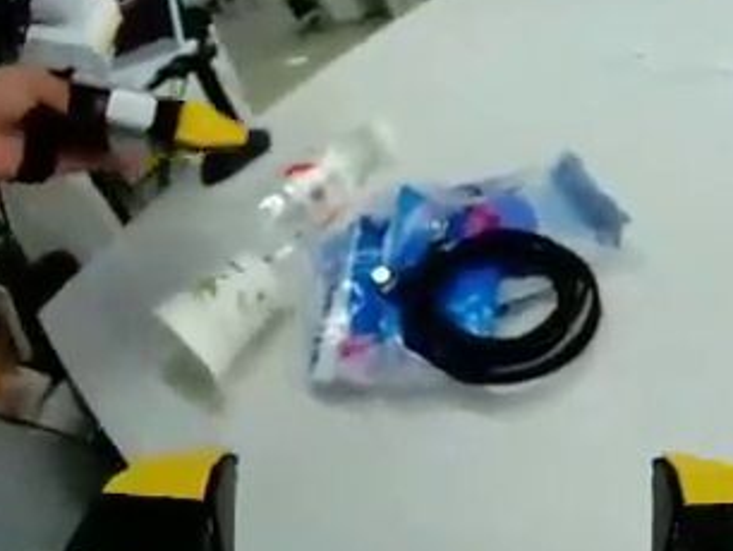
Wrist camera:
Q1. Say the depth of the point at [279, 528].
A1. 0.244 m

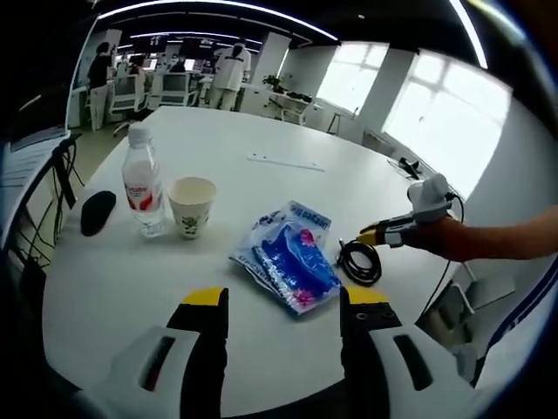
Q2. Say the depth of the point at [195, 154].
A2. 0.462 m

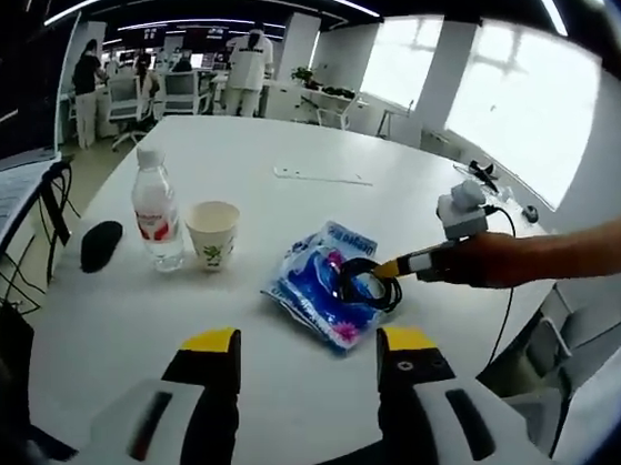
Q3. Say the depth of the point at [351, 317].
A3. 0.281 m

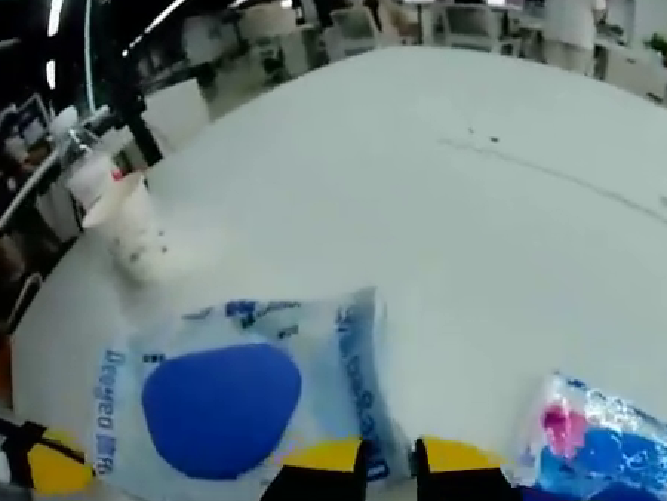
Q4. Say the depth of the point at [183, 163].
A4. 0.438 m

